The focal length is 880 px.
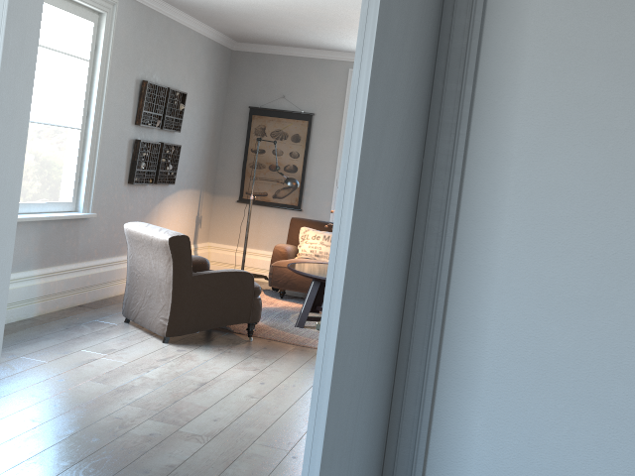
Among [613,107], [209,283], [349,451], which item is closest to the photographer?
[349,451]

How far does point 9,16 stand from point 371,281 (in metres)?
1.63

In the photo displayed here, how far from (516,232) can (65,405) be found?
2866 mm

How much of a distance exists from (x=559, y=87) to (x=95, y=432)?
277 cm

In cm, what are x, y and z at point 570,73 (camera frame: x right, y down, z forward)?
(74, -48, 256)

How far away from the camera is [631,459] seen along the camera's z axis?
2584 mm

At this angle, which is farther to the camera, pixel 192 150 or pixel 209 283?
pixel 192 150

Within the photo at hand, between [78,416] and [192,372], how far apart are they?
1252 mm

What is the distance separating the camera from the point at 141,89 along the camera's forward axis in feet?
26.0

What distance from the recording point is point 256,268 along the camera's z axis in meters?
10.3

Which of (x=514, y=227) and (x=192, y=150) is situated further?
(x=192, y=150)

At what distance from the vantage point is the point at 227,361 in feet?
19.8

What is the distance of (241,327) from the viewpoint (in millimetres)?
7230

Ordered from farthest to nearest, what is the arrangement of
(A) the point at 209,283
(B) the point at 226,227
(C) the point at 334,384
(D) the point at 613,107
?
(B) the point at 226,227
(A) the point at 209,283
(D) the point at 613,107
(C) the point at 334,384

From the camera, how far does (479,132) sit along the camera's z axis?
2.63 m

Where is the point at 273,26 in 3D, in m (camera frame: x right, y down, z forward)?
(-0.44, -2.11, 8.66)

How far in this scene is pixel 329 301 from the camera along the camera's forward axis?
2.00 meters

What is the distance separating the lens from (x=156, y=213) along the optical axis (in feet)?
28.7

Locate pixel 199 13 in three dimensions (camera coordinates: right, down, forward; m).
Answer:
(-1.14, -2.18, 8.40)

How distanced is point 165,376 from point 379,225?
348 cm

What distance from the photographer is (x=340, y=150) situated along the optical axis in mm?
10001

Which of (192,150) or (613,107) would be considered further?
(192,150)

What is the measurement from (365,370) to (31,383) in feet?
10.2
